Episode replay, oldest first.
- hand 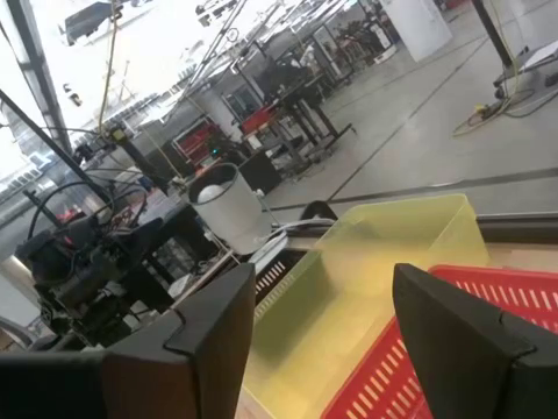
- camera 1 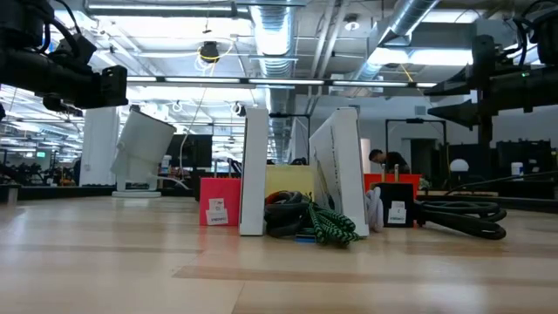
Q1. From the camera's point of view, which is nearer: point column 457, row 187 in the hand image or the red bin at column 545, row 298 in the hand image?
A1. The red bin at column 545, row 298 in the hand image, I think.

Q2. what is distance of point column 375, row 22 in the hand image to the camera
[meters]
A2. About 3.85 m.

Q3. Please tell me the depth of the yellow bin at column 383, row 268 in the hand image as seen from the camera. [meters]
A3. 0.46 m from the camera.

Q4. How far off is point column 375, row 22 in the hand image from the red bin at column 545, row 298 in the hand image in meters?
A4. Just about 4.20 m.

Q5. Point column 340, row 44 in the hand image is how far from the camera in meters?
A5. Somewhere near 3.82 m.

